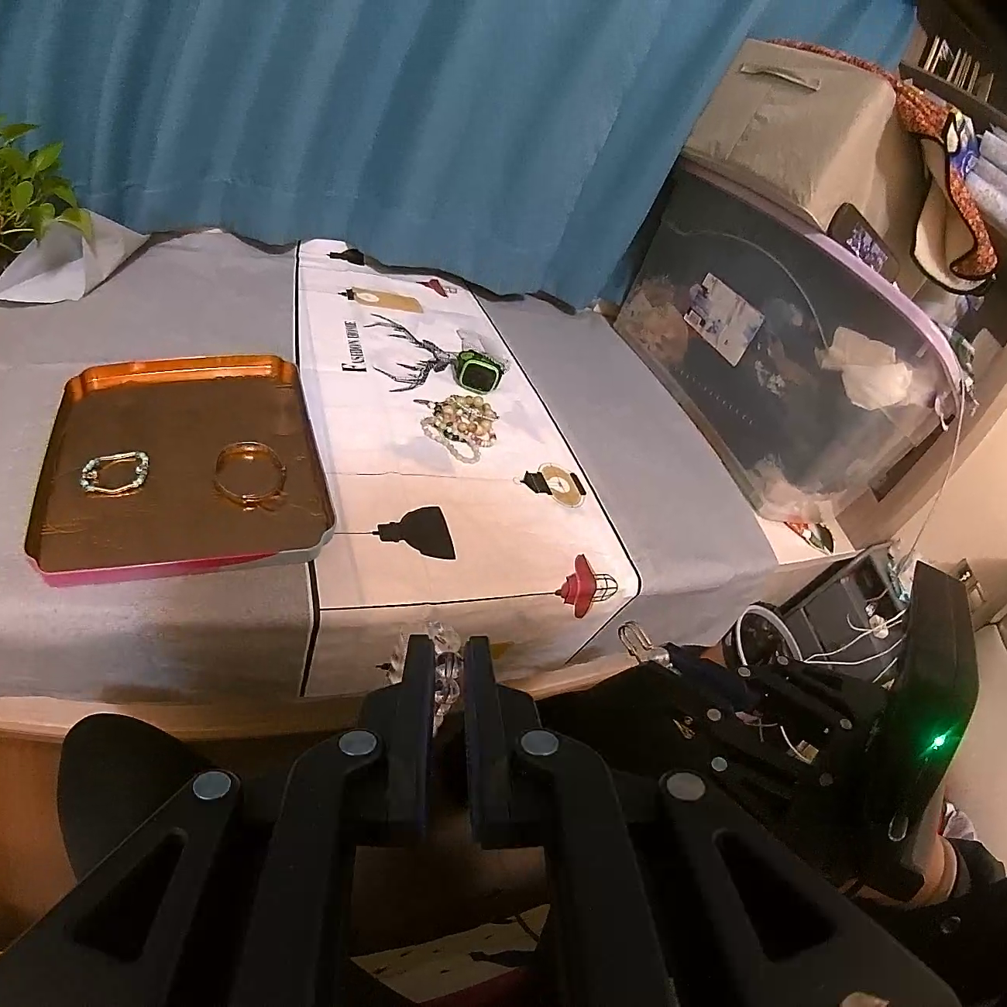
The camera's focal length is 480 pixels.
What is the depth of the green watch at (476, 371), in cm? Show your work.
True size ~ 6.4 cm
Endpoints: (453, 362), (500, 381)
Size in pixels = sqrt((500 - 453)**2 + (381 - 362)**2) = 51 px
Depth = focal length * true size / size in pixels = 480 * 6.4 / 51 = 60.2 cm
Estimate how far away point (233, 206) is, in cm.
60.7
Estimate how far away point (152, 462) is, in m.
0.35
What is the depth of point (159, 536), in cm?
31.6
